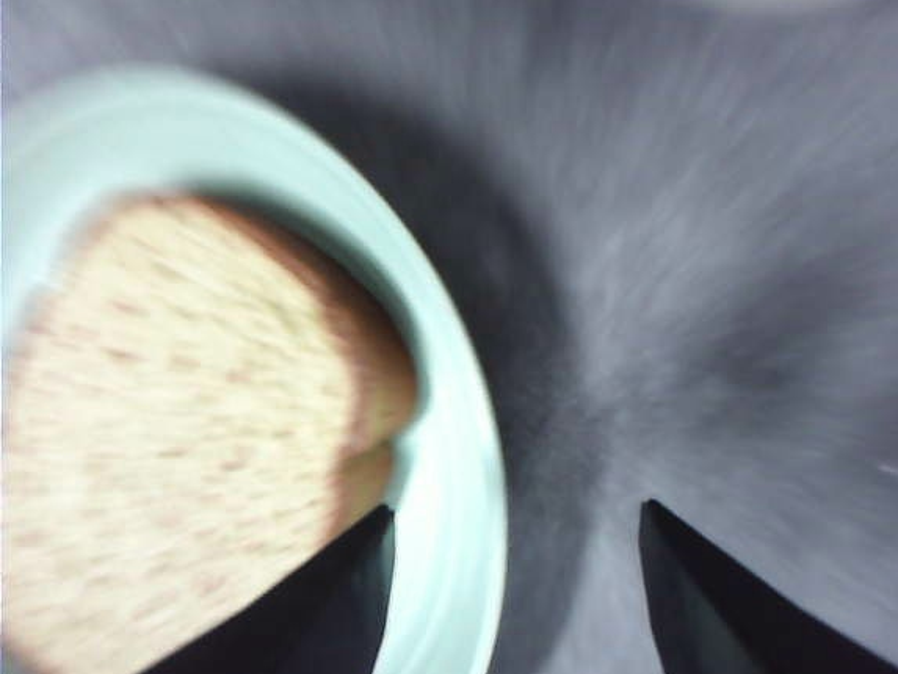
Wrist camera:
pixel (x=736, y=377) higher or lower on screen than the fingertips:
Higher
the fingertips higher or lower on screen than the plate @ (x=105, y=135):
Lower
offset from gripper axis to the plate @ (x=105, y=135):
Left: 4.3 inches and up: 2.3 inches
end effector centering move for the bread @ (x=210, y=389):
Left: 3.0 inches and up: 0.1 inches
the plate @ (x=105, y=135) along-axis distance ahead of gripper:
3.7 inches
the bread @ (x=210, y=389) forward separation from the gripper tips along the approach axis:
2.2 inches
